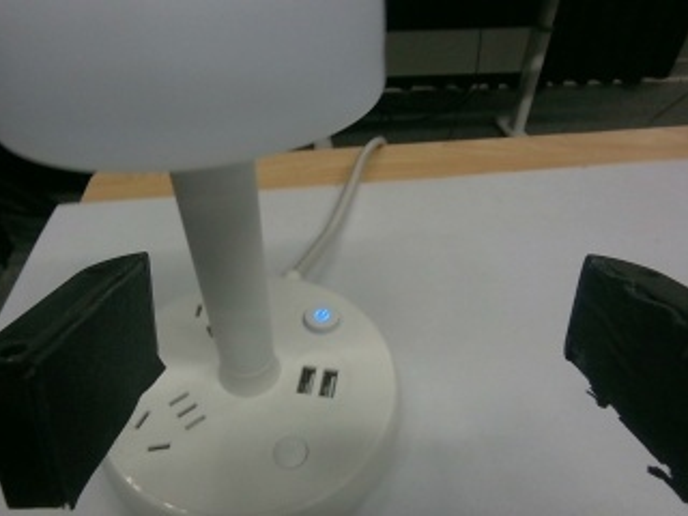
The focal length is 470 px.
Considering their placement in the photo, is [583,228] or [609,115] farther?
[609,115]

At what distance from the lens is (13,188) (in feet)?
3.875

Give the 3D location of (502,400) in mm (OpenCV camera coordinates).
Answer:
(70, 64, 212)

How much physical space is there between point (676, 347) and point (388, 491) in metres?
0.137

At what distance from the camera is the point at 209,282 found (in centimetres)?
14.3

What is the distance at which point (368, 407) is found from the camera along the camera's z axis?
0.174 metres

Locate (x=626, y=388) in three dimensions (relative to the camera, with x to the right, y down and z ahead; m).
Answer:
(0.048, 0.022, 0.081)

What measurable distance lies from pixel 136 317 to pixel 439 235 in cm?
24.4

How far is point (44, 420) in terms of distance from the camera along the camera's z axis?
0.197 ft

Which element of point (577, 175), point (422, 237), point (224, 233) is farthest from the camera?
point (577, 175)

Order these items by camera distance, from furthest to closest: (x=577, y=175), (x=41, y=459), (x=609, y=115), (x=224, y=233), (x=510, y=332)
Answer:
(x=609, y=115) > (x=577, y=175) > (x=510, y=332) > (x=224, y=233) > (x=41, y=459)

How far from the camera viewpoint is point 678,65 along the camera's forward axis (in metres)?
2.120

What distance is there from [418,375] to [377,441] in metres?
0.062

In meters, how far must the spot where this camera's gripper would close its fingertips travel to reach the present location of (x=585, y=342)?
0.049

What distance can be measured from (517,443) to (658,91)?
8.308 ft

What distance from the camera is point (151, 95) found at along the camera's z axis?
0.074m

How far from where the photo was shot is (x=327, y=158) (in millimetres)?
414

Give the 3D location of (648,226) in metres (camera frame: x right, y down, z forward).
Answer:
(0.201, -0.021, 0.318)

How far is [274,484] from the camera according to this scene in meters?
0.151

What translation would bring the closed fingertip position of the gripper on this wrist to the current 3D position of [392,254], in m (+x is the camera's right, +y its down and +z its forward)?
(0.026, -0.010, 0.176)

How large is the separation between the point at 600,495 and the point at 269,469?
0.417 feet

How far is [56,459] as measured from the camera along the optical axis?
62 millimetres

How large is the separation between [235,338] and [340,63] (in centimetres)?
10.3

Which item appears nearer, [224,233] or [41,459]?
[41,459]

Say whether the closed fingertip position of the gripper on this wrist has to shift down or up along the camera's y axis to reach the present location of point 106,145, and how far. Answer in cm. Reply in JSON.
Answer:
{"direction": "up", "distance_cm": 2.7}

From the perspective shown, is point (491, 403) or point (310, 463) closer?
point (310, 463)

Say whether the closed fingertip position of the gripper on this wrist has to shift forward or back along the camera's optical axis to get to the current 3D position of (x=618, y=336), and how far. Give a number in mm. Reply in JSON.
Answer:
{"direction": "back", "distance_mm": 31}
